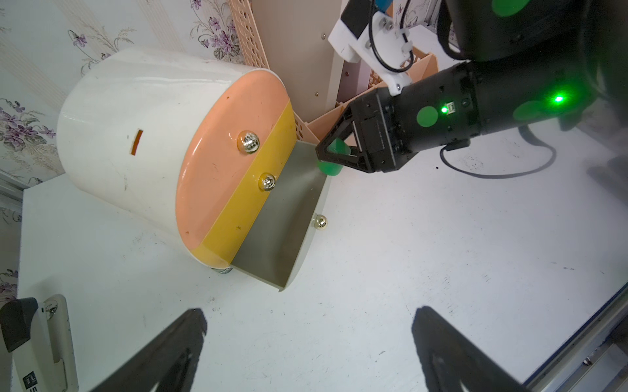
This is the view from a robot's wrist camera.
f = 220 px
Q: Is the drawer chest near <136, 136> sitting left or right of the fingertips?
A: Left.
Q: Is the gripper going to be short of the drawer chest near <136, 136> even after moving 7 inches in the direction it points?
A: No.
